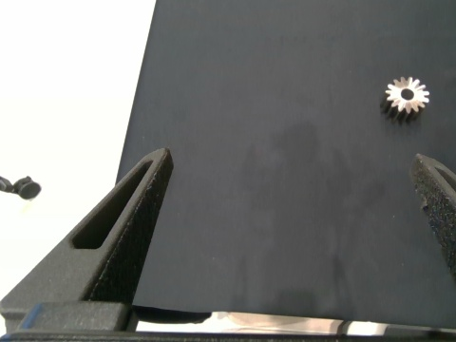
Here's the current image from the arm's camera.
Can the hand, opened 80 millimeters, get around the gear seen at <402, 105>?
Yes

